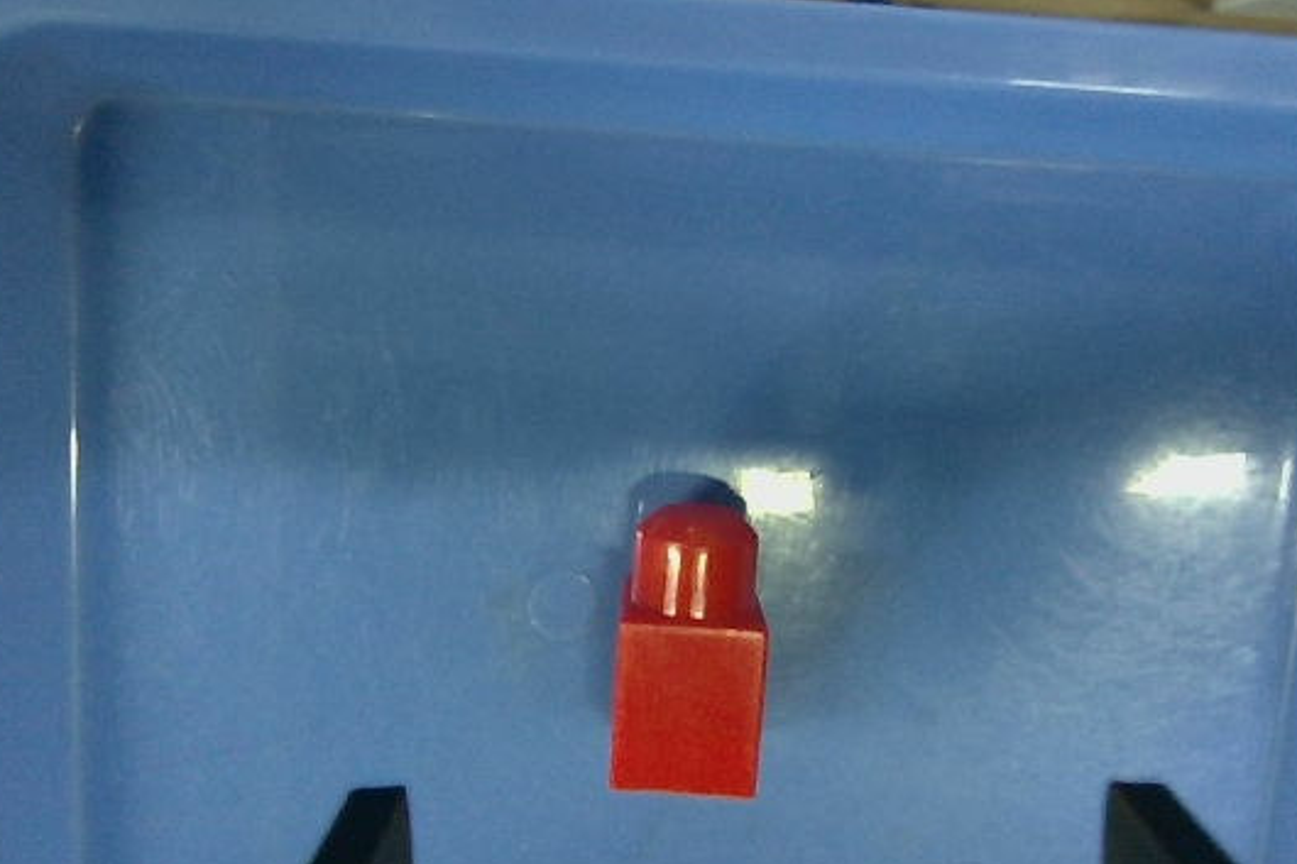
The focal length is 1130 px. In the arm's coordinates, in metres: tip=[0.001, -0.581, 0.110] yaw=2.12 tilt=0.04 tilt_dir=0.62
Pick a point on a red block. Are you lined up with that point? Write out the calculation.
Red block: at (693, 627)
Going straight down, the gripper lands at: (734, 628)
Gap right in the picture ≈ -0.008 m
Gap up in the picture ≈ 0.000 m
Picture right, in the arm's axes = (cos(yaw), sin(yaw)) = (cos(2.12), sin(2.12)) = (-0.522, 0.853)
Picture up, in the arm's axes = (-sin(yaw), cos(yaw)) = (-0.853, -0.522)
Move = gap right * picture right + gap up * picture up = -0.008 * (-0.522, 0.853) + 0.000 * (-0.853, -0.522) = (0.004, -0.007) m
Goal = tip + move = (0.001, -0.581) + (0.004, -0.007) = (0.005, -0.588) m
Distance to move = sqrt(0.004^2 + (-0.007)^2) = 0.008 m
Lined up (within 0.02 m)? 0.008 < 0.02, so yes
